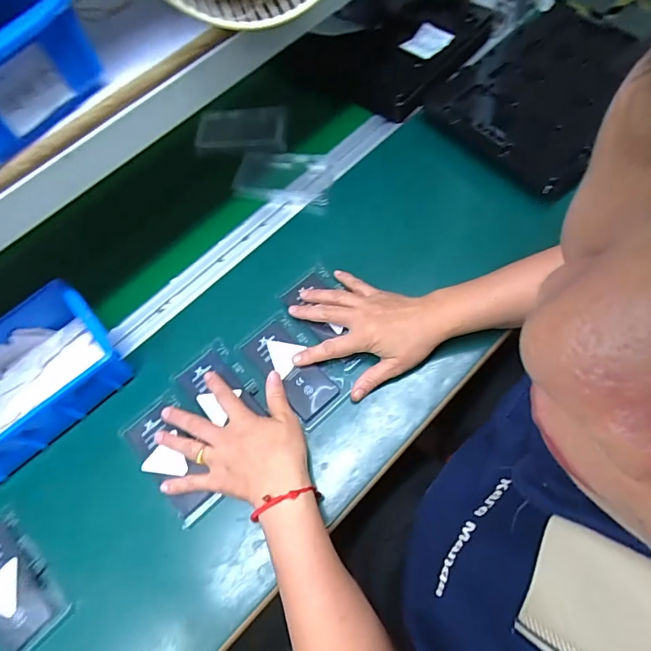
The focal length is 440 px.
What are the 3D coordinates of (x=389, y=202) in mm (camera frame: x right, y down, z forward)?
(83, -160, 572)

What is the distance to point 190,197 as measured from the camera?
727 millimetres

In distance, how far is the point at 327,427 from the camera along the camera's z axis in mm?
461

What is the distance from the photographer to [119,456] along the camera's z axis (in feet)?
1.496

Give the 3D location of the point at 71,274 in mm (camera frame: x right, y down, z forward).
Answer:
(-440, -89, 760)

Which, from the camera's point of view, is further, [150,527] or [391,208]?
[391,208]

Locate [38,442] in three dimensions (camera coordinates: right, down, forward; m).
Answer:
(-0.297, 0.121, 0.455)

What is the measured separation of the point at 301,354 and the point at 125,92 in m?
0.287

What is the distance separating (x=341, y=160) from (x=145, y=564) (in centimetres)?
52.7

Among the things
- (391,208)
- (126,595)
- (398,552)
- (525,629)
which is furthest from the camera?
(391,208)

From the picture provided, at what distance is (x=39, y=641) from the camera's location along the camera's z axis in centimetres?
39.7

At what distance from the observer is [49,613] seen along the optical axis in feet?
1.337

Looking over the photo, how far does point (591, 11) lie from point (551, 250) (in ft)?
5.323

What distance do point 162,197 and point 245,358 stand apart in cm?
36.3

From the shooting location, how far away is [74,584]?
1.370ft

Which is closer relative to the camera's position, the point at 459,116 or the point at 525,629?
the point at 525,629

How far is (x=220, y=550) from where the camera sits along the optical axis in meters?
0.423

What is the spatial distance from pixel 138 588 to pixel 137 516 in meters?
0.063

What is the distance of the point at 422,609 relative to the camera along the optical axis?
0.239 meters

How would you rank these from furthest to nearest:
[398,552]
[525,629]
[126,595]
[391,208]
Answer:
[391,208]
[398,552]
[126,595]
[525,629]

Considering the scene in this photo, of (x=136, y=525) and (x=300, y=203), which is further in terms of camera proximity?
(x=300, y=203)

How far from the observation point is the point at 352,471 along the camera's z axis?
0.448 metres

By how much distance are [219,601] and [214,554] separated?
3.9cm
